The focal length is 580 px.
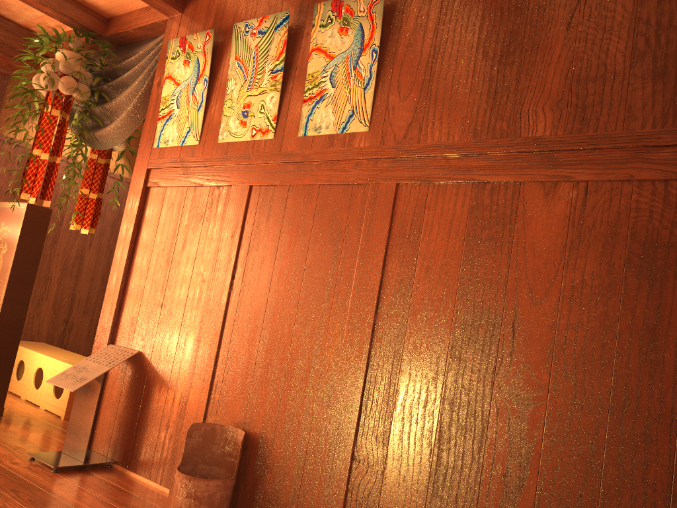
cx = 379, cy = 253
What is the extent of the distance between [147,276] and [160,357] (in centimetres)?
45

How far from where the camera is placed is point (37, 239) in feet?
11.3

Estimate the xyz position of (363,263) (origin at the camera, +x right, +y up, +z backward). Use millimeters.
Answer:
(-59, -37, -2231)

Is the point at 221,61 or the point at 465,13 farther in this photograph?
the point at 221,61

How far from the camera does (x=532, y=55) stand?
1996 millimetres

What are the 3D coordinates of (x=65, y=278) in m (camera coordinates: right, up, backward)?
(-2.81, -0.22, -5.24)

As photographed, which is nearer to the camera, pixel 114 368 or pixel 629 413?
pixel 629 413

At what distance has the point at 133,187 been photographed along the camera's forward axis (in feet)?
10.4

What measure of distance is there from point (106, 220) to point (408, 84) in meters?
4.24

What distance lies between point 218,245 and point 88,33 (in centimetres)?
193

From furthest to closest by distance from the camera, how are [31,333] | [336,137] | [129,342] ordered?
[31,333]
[129,342]
[336,137]

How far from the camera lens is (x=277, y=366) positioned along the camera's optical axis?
2380 millimetres

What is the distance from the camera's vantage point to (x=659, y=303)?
1.64 meters

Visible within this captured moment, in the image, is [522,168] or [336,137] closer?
[522,168]

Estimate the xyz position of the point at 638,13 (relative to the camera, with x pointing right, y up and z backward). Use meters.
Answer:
(0.81, 0.75, -1.82)

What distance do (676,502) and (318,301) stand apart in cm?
138

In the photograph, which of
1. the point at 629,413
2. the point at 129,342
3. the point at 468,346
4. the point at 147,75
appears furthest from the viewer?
the point at 147,75

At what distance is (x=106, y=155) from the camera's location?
455cm

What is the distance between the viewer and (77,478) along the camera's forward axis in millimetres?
2568

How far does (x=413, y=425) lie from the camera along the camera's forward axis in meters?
1.99

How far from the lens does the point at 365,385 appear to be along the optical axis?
213 centimetres

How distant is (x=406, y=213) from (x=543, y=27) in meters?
0.80

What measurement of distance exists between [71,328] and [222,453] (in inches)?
141
